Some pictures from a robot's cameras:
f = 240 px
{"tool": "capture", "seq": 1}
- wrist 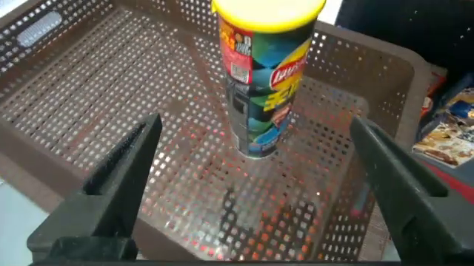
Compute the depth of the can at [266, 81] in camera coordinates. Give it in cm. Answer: Approx. 19.3 cm
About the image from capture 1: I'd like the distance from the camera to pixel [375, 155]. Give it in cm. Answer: Approx. 10.6 cm
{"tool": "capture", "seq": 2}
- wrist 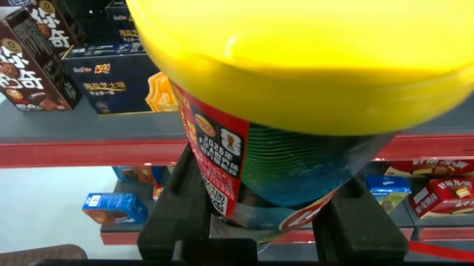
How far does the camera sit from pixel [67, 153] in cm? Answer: Approx. 36.8 cm
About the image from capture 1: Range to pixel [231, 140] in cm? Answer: Approx. 33.4 cm
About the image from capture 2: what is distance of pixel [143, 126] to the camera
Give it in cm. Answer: Approx. 36.8 cm
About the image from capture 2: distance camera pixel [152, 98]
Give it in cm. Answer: Approx. 36.0 cm
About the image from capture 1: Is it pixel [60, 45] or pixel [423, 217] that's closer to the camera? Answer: Pixel [423, 217]
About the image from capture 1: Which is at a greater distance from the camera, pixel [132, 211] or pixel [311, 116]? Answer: Pixel [311, 116]
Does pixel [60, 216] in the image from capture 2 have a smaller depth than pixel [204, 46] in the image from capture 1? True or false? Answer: False
